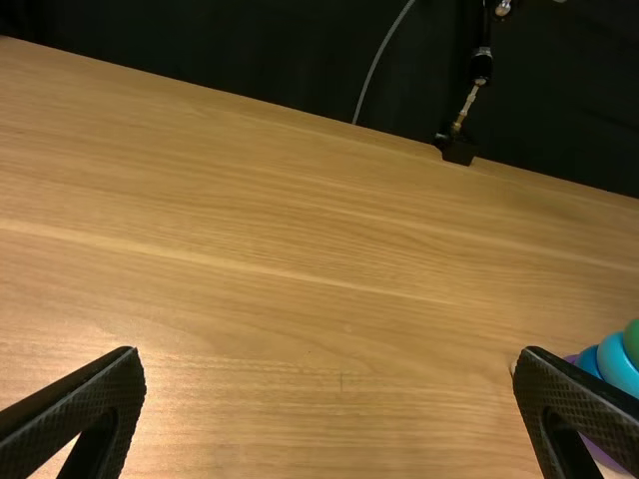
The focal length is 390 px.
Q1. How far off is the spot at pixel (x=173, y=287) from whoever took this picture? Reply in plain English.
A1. From the viewpoint of this photo, the spot at pixel (x=173, y=287) is 0.274 metres away.

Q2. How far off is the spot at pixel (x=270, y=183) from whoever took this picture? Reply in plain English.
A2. From the viewpoint of this photo, the spot at pixel (x=270, y=183) is 0.411 metres away.

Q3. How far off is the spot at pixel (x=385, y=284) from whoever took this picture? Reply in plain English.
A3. From the viewpoint of this photo, the spot at pixel (x=385, y=284) is 0.337 metres away.

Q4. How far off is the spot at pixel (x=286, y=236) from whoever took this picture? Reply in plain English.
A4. From the viewpoint of this photo, the spot at pixel (x=286, y=236) is 0.352 metres away.

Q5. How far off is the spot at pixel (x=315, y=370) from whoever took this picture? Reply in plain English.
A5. From the viewpoint of this photo, the spot at pixel (x=315, y=370) is 0.254 metres away.

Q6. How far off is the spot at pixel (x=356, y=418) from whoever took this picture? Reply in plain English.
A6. From the viewpoint of this photo, the spot at pixel (x=356, y=418) is 0.236 metres away.

